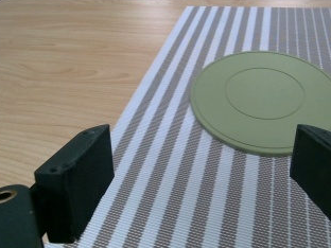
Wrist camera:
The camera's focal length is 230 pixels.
**Question:** What's the distance to the plate seen at (x=268, y=102) from the camera position, in centimetres?
**Answer:** 23.5 centimeters

**Question:** Taking depth into account, what's the distance between the spot at pixel (x=71, y=135) and the plate seen at (x=268, y=102), in centimetres?
**Answer:** 21.3 centimeters

**Question:** Is the distance from the camera to the spot at pixel (x=12, y=50) greater than the distance to the spot at pixel (x=260, y=229)? Write 1 for yes and 0 for no.
**Answer:** 1

**Question:** Judging from the image, how far is the spot at pixel (x=12, y=50) from the spot at pixel (x=287, y=157), in centimetres?
**Answer:** 45.3 centimeters

